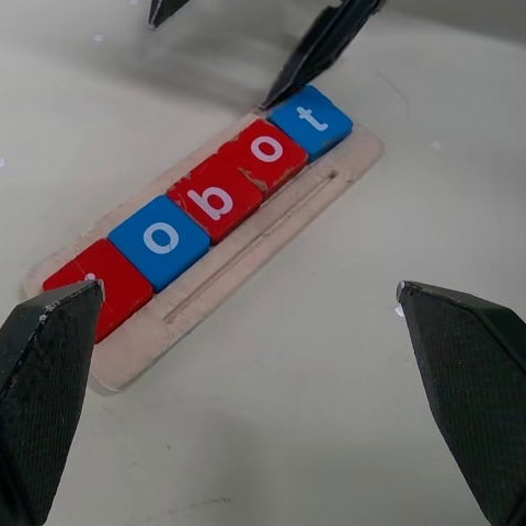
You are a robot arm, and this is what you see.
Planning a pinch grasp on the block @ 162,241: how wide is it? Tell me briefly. Just about 3.0 centimetres.
